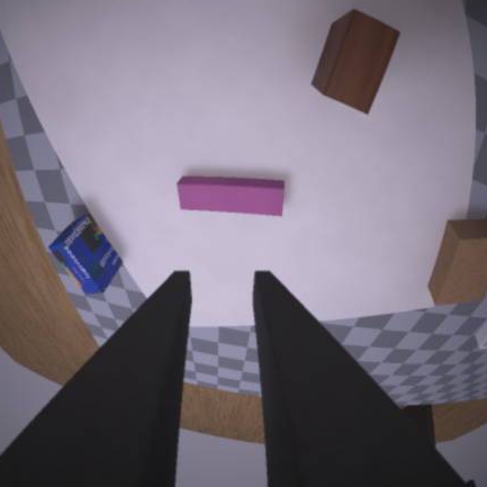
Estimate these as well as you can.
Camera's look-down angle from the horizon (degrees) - 51 deg
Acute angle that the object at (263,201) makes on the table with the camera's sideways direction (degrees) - 0 deg
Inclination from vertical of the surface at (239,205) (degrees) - 90 deg
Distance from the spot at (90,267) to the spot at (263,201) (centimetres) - 19.6 centimeters
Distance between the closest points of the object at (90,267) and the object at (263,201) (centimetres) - 12.0 centimeters
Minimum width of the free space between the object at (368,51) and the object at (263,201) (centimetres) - 8.2 centimeters
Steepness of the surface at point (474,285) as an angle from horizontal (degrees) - 0 deg
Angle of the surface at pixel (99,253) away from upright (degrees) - 0 deg
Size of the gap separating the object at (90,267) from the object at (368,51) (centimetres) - 25.8 centimeters
